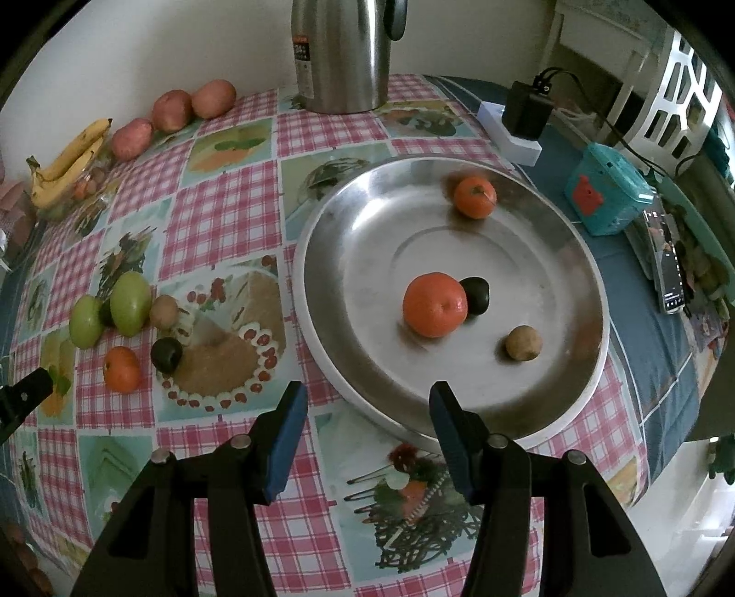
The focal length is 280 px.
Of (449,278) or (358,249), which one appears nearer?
(449,278)

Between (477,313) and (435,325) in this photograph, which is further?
(477,313)

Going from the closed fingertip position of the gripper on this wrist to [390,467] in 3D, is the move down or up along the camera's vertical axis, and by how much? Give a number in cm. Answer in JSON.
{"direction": "down", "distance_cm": 5.5}

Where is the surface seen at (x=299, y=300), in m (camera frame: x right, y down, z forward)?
(-0.039, -0.009, 0.161)

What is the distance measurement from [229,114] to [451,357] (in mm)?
458

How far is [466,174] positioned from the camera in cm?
22.0

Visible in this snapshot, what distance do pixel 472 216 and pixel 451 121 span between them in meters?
0.190

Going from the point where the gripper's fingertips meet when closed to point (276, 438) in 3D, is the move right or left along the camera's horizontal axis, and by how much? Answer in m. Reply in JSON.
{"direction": "left", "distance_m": 0.029}

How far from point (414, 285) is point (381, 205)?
0.091 meters

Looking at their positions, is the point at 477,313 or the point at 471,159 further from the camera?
the point at 471,159

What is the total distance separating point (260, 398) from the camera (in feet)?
0.558

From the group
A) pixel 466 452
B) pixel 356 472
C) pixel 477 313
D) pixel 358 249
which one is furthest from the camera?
pixel 358 249

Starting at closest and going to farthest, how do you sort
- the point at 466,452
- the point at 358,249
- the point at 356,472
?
1. the point at 466,452
2. the point at 356,472
3. the point at 358,249

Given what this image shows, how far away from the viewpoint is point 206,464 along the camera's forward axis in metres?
0.067

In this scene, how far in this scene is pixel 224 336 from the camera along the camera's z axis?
0.186m

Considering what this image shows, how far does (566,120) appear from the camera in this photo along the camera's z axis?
342 mm

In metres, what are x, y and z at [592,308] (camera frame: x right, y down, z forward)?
(0.177, -0.006, 0.169)

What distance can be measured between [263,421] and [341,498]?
0.096m

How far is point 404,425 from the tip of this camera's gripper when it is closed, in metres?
0.026

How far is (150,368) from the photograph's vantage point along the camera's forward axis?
0.174 m

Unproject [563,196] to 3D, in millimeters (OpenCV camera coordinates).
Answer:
(236, -143, 255)

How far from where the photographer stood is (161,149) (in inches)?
11.53

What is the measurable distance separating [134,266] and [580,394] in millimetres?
391

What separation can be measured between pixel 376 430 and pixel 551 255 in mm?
205

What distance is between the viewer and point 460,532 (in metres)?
0.130

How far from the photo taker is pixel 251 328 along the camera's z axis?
7.43 inches

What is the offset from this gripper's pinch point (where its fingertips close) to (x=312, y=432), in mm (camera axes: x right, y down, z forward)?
(-34, 36, 34)
